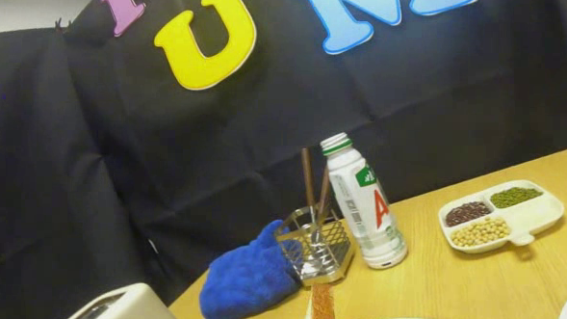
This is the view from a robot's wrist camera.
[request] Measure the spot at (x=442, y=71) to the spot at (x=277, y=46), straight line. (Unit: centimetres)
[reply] 35.8
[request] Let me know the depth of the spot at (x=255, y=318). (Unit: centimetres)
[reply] 40.9
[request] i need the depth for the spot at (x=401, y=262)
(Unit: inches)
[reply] 15.4
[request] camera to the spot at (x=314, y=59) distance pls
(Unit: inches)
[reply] 26.0
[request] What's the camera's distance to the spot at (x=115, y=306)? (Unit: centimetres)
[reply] 18.9
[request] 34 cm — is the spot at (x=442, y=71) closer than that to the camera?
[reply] no
